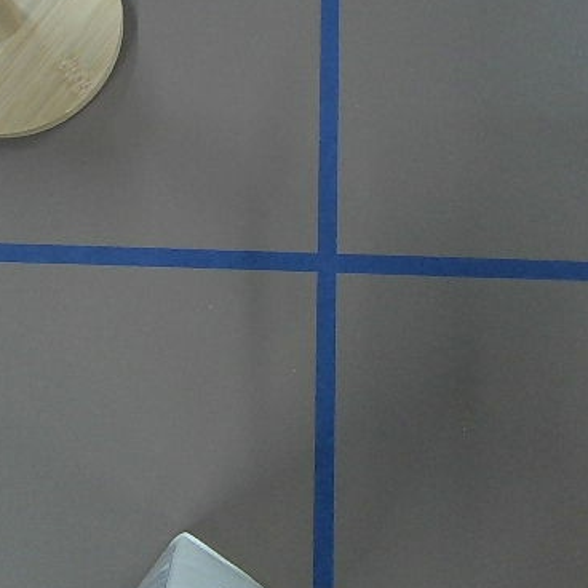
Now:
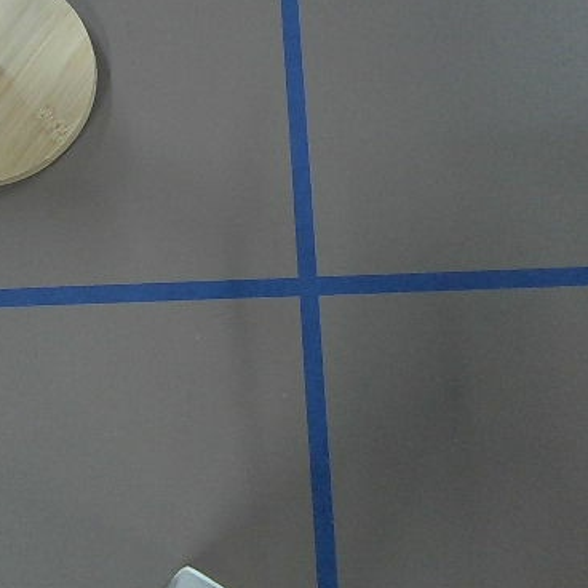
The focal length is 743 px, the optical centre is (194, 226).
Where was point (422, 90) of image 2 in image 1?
[462, 66]
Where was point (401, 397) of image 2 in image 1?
[413, 381]
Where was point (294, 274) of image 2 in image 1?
[314, 249]
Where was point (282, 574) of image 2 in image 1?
[278, 547]
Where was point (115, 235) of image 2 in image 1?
[133, 196]
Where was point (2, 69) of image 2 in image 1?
[25, 14]
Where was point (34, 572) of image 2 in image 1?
[33, 527]
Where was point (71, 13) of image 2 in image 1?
out of view
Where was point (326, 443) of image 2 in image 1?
[333, 422]
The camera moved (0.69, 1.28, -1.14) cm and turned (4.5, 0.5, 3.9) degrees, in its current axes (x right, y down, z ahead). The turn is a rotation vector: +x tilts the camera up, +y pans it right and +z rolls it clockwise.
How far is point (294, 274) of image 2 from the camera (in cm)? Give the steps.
In image 1: (314, 249)
Lens distortion: small
Without the rotation = (314, 249) rotated by (-4.5, -0.5, -3.9) degrees = (311, 300)
Shift in y = 300 - 274 = 26 px
Pixels from centre = 300 - 226 = 74 px
Depth = (focal length · move down - pixels from centre · move ahead) / shift = (743 · 1.28 - 74 · (-1.14)) / 26 = (951.04 - (-84.36)) / 26 = 1035.4 / 26 = 39.8 cm
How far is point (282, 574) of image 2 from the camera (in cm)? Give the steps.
In image 1: (278, 547)
Lens distortion: small
Without the rotation = (278, 547) rotated by (-4.5, -0.5, -3.9) degrees = (299, 612)
Shift in y = 612 - 574 = 38 px
Pixels from centre = 612 - 226 = 386 px
Depth = (focal length · move down - pixels from centre · move ahead) / shift = (743 · 1.28 - 386 · (-1.14)) / 38 = (951.04 - (-440.04)) / 38 = 1391.08 / 38 = 36.6 cm
